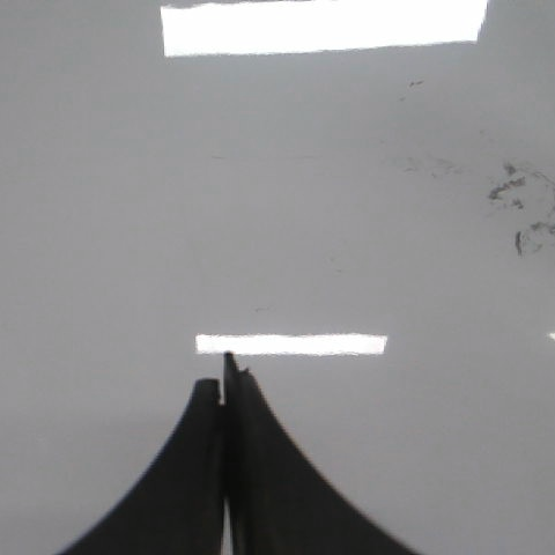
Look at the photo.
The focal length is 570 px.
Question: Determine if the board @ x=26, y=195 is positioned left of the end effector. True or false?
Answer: True

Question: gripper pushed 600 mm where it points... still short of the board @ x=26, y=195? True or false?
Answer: False

